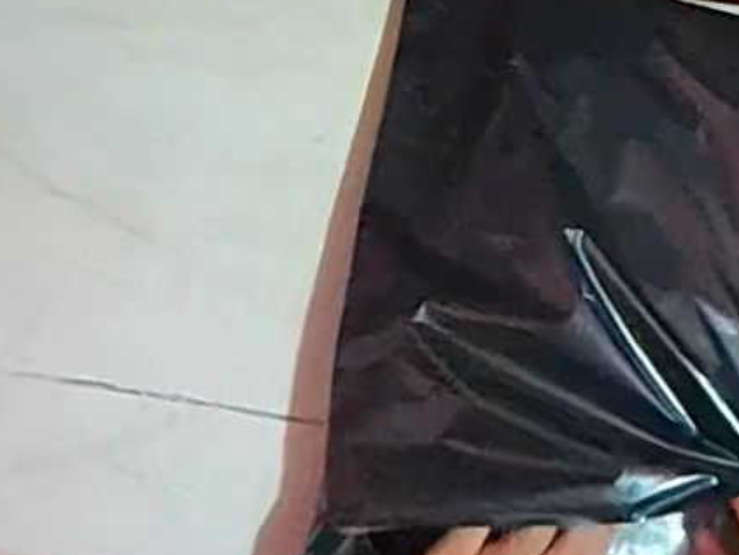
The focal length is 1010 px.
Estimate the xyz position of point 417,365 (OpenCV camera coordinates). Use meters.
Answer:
(0.026, 0.044, 0.533)

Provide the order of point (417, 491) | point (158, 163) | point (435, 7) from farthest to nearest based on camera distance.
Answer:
point (158, 163) > point (435, 7) > point (417, 491)

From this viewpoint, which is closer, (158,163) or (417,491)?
(417,491)

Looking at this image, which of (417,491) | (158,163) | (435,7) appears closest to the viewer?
(417,491)

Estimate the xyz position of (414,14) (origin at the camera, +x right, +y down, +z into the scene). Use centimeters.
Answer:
(2.7, -15.8, 60.2)

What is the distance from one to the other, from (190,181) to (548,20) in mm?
249

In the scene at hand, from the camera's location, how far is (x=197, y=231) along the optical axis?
2.155 feet

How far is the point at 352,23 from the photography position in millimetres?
657

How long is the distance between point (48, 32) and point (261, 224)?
180mm

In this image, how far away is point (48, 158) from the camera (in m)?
0.658

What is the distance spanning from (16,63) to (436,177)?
283mm

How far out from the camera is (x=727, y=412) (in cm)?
51.7

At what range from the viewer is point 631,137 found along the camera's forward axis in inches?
21.58

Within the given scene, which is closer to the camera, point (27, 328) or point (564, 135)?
point (564, 135)

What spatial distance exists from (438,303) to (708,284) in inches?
5.70

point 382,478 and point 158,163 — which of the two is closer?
point 382,478

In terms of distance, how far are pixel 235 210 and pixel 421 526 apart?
0.243 metres

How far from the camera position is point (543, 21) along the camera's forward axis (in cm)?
55.9

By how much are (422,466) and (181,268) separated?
0.718ft

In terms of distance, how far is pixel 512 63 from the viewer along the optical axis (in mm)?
560

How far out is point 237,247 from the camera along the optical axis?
0.655 metres

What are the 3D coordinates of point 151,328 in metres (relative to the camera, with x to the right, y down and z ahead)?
(-0.126, 0.028, 0.646)

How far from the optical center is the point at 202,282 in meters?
0.653
